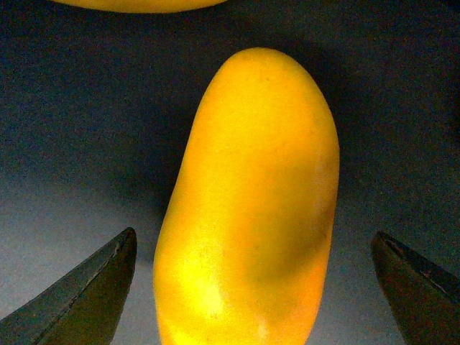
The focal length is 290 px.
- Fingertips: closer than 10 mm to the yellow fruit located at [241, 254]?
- No.
